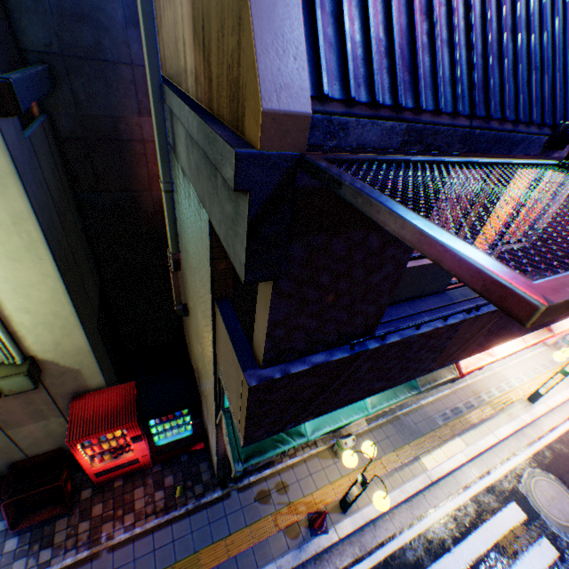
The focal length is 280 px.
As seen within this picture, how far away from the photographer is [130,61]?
491 centimetres

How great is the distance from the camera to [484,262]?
72 centimetres

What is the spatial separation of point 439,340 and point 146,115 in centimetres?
634

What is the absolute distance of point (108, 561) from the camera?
17.2ft

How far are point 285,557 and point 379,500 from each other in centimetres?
240

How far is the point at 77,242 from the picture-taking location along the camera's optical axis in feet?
17.4

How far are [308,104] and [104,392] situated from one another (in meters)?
6.39

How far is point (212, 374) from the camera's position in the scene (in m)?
4.24

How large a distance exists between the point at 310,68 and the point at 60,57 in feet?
18.1

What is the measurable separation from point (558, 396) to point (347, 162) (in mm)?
12913

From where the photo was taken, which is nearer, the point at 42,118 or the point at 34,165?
the point at 34,165

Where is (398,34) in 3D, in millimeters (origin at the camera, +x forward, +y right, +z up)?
(1577, 633, 1387)

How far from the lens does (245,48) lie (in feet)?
4.11

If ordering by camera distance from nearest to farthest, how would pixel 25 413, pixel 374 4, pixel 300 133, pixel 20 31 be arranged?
pixel 300 133, pixel 374 4, pixel 20 31, pixel 25 413

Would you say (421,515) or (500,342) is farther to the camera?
(421,515)

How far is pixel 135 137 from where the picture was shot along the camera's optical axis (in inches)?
219

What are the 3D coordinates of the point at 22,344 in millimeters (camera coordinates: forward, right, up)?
(4473, -4116, -943)

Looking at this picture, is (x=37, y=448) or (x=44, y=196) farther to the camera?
(x=37, y=448)

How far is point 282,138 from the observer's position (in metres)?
1.31

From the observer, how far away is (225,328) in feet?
9.71

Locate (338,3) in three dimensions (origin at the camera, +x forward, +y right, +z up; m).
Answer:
(1.40, 0.26, 1.39)

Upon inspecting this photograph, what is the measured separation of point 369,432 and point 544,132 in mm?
7674

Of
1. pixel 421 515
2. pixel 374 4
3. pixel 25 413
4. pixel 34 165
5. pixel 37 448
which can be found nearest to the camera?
pixel 374 4
